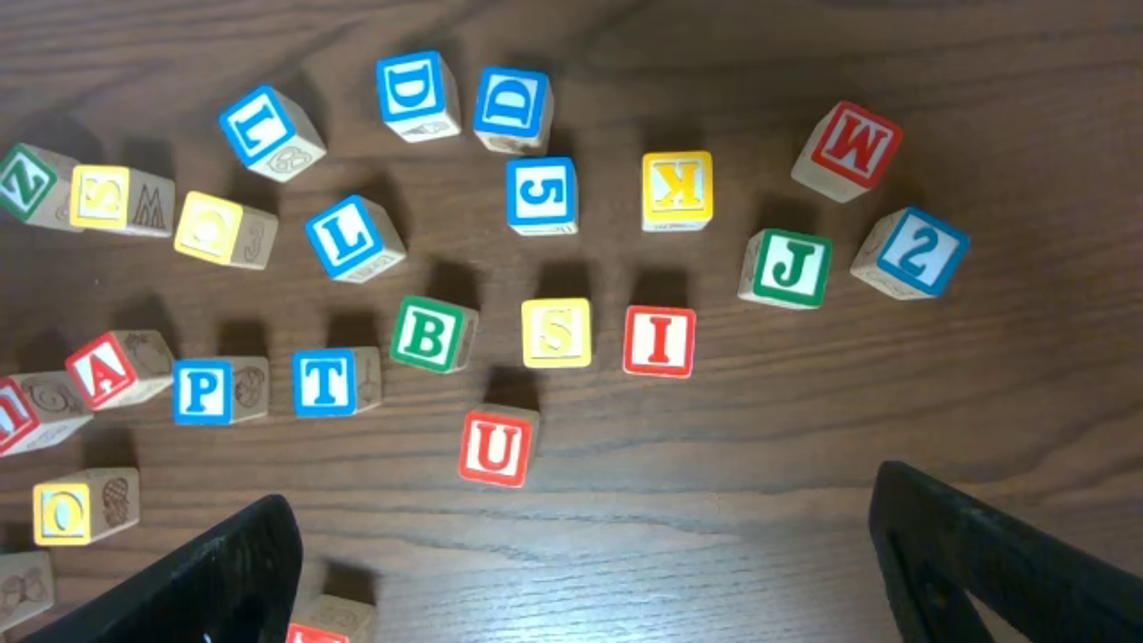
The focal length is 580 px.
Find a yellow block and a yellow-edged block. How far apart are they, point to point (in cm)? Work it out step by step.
Yellow block: at (558, 318), depth: about 25.8 cm
Yellow-edged block: at (675, 170), depth: about 25.4 cm
Offset in the image plane: about 8.3 cm
Depth offset = 25.8 - 25.4 = 0.4 cm
Distance = sqrt(offset in the image plane^2 + depth offset^2) = sqrt(8.3^2 + 0.4^2) = 8.3 cm
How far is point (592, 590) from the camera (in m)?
0.285
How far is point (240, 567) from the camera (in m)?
0.080
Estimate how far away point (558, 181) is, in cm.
25.9
